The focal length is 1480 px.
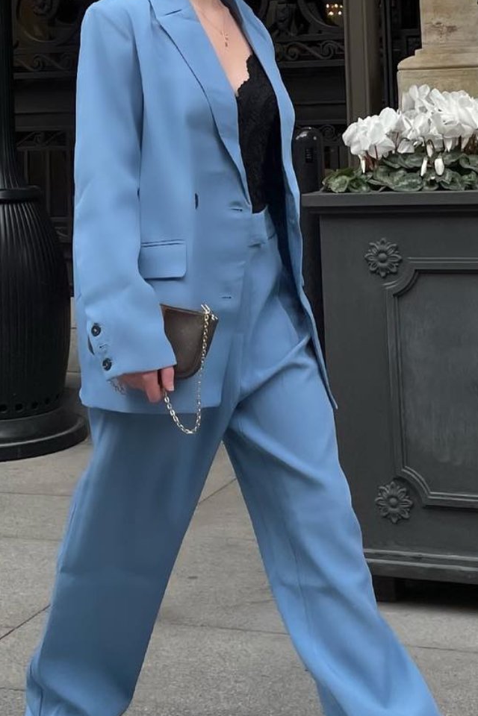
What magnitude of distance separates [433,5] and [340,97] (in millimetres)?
1402

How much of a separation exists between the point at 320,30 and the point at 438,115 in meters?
3.57

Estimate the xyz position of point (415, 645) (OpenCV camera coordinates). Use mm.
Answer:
(507, 827, 4264)

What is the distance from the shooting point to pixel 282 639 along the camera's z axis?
14.2 ft

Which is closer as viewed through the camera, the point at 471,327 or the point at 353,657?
the point at 353,657

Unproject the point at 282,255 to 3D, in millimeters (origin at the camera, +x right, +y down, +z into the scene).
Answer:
(95, -224, 3229)

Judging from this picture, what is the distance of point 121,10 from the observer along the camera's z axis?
2986 mm

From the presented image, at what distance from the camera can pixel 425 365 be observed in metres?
4.53

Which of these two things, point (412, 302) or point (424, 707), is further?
point (412, 302)

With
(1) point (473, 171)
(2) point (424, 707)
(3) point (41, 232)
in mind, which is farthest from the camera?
(3) point (41, 232)

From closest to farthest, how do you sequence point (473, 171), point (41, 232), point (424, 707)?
point (424, 707)
point (473, 171)
point (41, 232)

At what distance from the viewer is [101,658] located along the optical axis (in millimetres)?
3216

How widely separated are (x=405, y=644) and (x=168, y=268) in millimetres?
1761

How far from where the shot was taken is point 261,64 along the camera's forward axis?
3198 millimetres

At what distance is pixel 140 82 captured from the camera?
9.78 feet

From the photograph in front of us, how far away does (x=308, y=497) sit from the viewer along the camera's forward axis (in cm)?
302

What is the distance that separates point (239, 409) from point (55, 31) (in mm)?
5852

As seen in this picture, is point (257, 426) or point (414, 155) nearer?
point (257, 426)

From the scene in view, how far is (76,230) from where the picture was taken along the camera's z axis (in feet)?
9.71

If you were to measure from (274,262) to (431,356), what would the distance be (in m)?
1.45

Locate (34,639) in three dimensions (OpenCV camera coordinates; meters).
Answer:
(-0.60, 0.83, 4.36)

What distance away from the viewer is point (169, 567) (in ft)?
10.5

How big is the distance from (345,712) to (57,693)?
69cm
